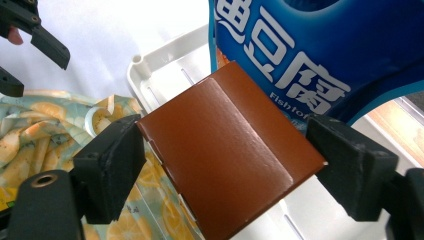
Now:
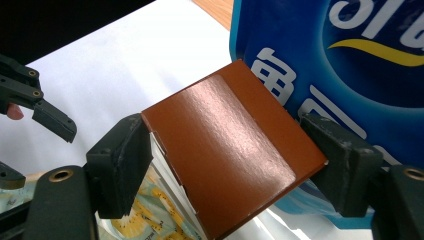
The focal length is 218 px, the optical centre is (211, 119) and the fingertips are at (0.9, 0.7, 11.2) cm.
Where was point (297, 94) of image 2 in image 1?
[252, 17]
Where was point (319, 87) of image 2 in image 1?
[266, 7]
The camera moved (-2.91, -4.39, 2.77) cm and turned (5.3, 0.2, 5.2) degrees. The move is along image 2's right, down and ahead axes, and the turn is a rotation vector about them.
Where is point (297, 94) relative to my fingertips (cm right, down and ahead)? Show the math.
Same point in image 1: (252, 17)
Lens distortion: small
Corrected for the turn = (252, 17) rotated by (-5.3, -0.2, -5.2) degrees = (242, 38)
Parallax in y = 38 - 94 = -56 px
Pixels from centre = 38 - 119 = -81 px
Depth = (focal length * move down - pixels from centre * move ahead) / parallax = (218 * (-4.39) - (-81) * 2.77) / (-56) = (-957.02 - (-224.37)) / (-56) = -732.65 / (-56) = 13.1 cm
Right of the camera = (x - centre x) * depth / focal length = (297 - 211) * 13.1 / 218 = 5.2 cm
Down from the camera = (y - centre y) * depth / focal length = (94 - 119) * 13.1 / 218 = -1.5 cm
From the fingertips = (right, down, depth) - fingertips = (5.2, -1.5, 13.1) - (0.9, 0.7, 11.2) = (4.3, -2.2, 1.9) cm
Between the fingers? no
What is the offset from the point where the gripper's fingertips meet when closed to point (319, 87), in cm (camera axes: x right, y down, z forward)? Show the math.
Same point in image 1: (266, 7)
Lens distortion: small
Corrected for the turn = (266, 7) rotated by (-5.3, -0.2, -5.2) degrees = (254, 27)
Parallax in x = 254 - 319 = -65 px
Pixels from centre = 254 - 211 = 43 px
Depth = (focal length * move right - pixels from centre * move ahead) / parallax = (218 * (-2.91) - 43 * 2.77) / (-65) = (-634.38 - 119.11) / (-65) = -753.49 / (-65) = 11.6 cm
Right of the camera = (x - centre x) * depth / focal length = (319 - 211) * 11.6 / 218 = 5.7 cm
Down from the camera = (y - centre y) * depth / focal length = (87 - 119) * 11.6 / 218 = -1.7 cm
From the fingertips = (right, down, depth) - fingertips = (5.7, -1.7, 11.6) - (0.9, 0.7, 11.2) = (4.8, -2.4, 0.4) cm
Between the fingers? no
